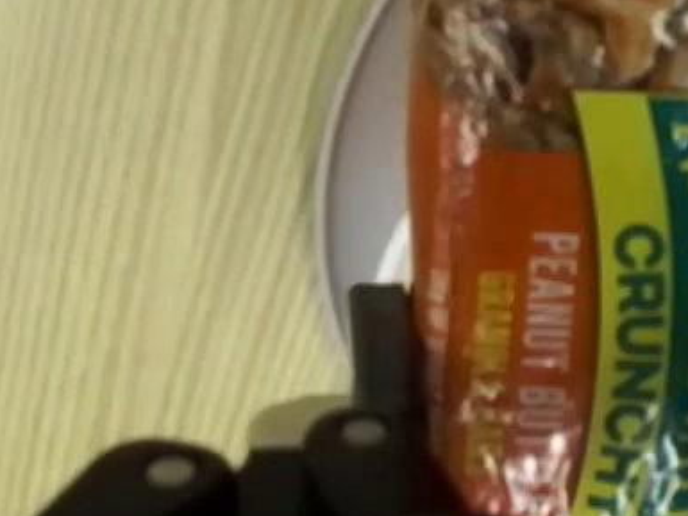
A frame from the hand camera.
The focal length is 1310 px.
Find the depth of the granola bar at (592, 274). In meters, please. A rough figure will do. 0.14 meters
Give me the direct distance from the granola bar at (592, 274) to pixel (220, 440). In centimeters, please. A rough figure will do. 29 centimeters
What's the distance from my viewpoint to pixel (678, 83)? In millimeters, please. 135 millimeters
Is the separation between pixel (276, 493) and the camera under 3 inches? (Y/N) N
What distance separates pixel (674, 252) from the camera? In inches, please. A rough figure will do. 5 inches
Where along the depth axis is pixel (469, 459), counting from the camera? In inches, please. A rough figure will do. 6 inches
